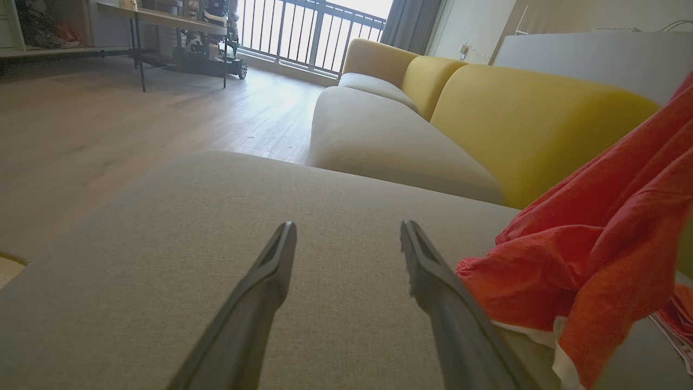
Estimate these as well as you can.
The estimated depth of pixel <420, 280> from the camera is 3.3 inches.
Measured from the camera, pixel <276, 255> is 3.4 inches away.
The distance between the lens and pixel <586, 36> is 40.9 inches.
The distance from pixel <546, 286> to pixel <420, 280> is 8.9 inches.
